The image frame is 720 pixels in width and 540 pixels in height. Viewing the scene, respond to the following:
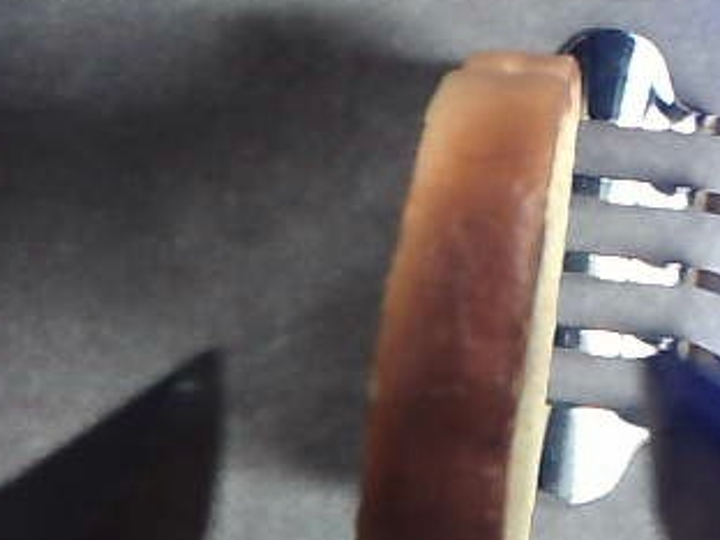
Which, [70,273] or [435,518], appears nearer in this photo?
[435,518]

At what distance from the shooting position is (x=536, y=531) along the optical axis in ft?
0.892

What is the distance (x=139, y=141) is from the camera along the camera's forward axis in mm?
265

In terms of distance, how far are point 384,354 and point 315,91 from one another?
14.6cm

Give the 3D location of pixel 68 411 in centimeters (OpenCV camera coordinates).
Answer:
(-7.3, 3.5, 27.4)

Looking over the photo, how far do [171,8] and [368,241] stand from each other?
76 mm

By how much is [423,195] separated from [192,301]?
14.9cm

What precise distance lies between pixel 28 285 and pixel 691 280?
0.543 ft

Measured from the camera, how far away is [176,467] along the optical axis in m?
0.113

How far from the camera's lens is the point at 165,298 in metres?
0.269

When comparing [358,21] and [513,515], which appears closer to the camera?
[513,515]

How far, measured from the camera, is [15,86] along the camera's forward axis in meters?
0.265

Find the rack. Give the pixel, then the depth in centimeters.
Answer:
(707, 275), 25.6 centimeters

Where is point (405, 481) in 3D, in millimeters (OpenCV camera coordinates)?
(5, 24, 122)

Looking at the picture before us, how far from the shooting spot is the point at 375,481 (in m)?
0.124

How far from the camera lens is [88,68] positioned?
263mm

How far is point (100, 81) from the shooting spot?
26.3cm
